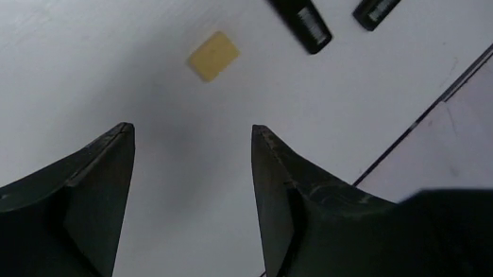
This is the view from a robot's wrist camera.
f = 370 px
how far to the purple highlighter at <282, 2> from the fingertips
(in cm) 16.1
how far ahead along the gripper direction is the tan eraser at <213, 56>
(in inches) 4.3
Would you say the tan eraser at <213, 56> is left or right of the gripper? right
